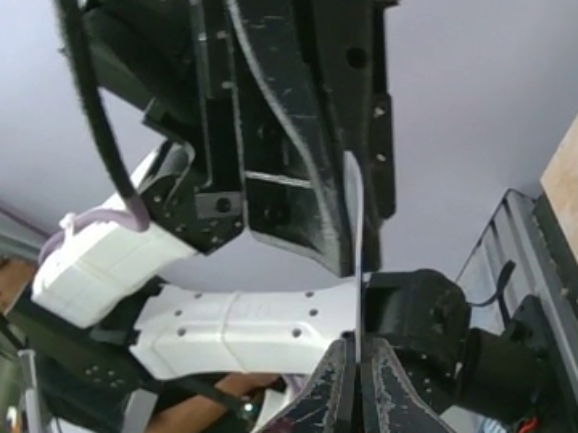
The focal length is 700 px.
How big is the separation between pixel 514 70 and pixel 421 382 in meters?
0.39

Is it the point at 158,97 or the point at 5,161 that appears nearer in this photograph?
the point at 158,97

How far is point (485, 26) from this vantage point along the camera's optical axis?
70.4 cm

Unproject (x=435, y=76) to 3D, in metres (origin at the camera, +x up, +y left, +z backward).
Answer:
(0.148, -0.157, -0.734)

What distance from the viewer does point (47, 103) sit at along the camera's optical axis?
31.58 inches

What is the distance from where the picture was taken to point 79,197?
85.3 centimetres

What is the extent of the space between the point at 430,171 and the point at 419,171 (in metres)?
0.01

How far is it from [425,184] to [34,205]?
18.15 inches

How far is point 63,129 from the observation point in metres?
0.81

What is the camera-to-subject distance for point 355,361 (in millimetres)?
125

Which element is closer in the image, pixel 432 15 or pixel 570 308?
pixel 570 308

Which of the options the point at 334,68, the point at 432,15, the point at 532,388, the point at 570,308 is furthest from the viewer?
the point at 432,15

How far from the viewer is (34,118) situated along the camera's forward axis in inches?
32.00

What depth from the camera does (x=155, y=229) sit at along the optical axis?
1.430 feet

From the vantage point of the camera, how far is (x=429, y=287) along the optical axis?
49.5cm

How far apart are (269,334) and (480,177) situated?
374 millimetres

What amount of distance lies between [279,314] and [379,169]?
0.884 feet

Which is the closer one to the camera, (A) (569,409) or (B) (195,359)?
(A) (569,409)

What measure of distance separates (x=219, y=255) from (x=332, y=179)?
24.71 inches

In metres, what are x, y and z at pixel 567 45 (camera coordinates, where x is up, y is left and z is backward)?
(0.177, -0.288, -0.699)

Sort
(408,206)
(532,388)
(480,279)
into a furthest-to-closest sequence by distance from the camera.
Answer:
(408,206)
(480,279)
(532,388)

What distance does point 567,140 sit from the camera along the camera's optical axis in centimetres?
66.3

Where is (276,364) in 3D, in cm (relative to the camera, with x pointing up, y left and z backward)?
(-11.2, 0.8, -52.6)
